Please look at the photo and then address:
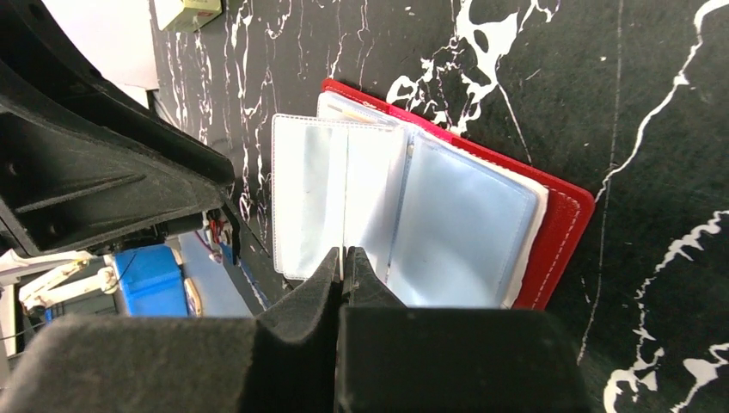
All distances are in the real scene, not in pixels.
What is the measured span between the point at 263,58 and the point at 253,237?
19.9cm

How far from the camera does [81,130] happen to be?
151mm

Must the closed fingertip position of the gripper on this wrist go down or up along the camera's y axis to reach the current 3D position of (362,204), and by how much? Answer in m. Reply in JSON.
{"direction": "up", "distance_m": 0.021}

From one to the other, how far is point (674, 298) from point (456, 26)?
0.119 meters

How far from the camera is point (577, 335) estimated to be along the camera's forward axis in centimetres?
13.5

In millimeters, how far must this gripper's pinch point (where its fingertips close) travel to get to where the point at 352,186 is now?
43

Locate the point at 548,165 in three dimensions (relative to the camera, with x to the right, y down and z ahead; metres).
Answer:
(0.064, -0.016, 0.129)

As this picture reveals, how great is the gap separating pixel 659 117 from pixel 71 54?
238 millimetres

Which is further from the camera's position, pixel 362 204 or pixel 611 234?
pixel 362 204

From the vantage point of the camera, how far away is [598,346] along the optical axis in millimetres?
129

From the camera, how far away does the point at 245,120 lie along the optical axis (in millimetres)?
345

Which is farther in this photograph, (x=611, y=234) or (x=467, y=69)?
(x=467, y=69)

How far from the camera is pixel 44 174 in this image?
0.523 feet

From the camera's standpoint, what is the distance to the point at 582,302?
130 mm

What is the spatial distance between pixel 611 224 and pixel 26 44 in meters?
0.243

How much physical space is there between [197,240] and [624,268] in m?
0.644

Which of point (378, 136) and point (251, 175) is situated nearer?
point (378, 136)

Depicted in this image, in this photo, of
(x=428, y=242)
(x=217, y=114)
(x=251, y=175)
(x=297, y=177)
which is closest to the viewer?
(x=428, y=242)

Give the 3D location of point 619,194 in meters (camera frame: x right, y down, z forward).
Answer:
(0.078, -0.005, 0.114)

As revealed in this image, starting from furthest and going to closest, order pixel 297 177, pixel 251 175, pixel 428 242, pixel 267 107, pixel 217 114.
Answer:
pixel 217 114, pixel 251 175, pixel 267 107, pixel 297 177, pixel 428 242

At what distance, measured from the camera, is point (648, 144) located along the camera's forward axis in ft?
0.345

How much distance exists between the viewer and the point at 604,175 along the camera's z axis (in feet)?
0.381

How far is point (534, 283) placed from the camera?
139 mm

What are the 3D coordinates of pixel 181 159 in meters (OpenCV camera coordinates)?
(-0.094, -0.026, 0.190)

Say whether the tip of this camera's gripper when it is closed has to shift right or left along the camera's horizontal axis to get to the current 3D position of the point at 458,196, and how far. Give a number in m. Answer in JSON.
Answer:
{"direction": "right", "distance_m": 0.046}

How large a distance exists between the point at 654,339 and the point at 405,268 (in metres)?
0.101

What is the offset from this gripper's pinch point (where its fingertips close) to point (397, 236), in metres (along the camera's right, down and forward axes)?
(0.024, -0.005, 0.038)
